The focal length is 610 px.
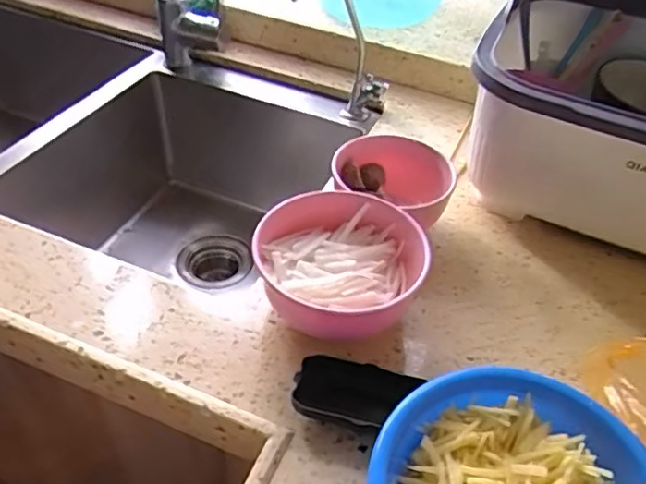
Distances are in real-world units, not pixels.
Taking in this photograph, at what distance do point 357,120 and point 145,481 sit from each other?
552 millimetres

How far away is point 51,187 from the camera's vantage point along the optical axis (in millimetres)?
1086

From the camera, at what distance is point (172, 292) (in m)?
0.589

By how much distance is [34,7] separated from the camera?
107.0 centimetres

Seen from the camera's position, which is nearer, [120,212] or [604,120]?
[604,120]

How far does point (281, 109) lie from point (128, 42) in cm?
30.4

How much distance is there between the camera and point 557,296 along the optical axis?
60.6 centimetres

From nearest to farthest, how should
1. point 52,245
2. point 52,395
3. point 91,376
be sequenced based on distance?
1. point 91,376
2. point 52,245
3. point 52,395

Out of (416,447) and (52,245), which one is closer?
(416,447)

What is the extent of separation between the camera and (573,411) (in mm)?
438

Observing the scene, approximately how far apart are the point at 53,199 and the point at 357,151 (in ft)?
2.130

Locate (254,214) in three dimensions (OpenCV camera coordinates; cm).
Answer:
(-11.2, -4.5, 101.5)

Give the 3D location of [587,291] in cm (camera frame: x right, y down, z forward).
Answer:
(27.0, 5.0, 61.3)

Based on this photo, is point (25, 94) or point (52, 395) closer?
point (52, 395)

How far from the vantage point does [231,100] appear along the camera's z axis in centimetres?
92.4

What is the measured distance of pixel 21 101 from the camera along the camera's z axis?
1186 millimetres

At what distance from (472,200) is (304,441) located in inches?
14.06

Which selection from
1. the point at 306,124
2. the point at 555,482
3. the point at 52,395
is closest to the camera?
the point at 555,482

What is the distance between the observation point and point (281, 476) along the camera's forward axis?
0.455m

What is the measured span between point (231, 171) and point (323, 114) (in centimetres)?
18.8

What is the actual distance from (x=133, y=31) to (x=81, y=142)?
20.4 centimetres

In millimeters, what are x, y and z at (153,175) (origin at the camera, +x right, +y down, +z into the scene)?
(-287, -114, 1057)

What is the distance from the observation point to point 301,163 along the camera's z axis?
3.015 ft
